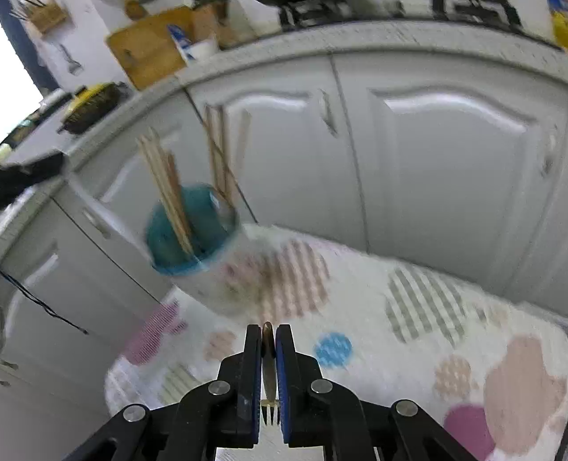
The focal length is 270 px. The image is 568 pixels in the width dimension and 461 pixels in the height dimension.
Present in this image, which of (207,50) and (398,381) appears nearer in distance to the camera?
(398,381)

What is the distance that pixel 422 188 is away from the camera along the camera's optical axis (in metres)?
0.54

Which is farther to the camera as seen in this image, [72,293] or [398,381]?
[72,293]

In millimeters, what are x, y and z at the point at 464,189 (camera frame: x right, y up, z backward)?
(371, 95, -470)

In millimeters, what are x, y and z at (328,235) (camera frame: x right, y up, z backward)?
(143, -16, -875)

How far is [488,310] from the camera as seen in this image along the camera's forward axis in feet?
0.79

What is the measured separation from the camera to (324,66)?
0.45 m

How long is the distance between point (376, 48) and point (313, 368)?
18.92 inches

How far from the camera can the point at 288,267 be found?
0.38m

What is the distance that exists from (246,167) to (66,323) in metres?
0.69

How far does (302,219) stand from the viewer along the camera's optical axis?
889 mm

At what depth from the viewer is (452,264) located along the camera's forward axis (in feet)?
2.07

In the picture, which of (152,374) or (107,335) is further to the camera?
(107,335)

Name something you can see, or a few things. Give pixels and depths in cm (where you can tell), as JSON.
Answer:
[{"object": "gold fork", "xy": [268, 375]}, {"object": "table", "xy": [459, 327], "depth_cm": 24.3}, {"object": "cup", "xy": [193, 242], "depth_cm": 34.3}]

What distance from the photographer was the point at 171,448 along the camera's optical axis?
0.04 metres

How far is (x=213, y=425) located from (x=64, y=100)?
1.30 metres

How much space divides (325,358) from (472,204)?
45.8 cm

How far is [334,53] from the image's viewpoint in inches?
16.56
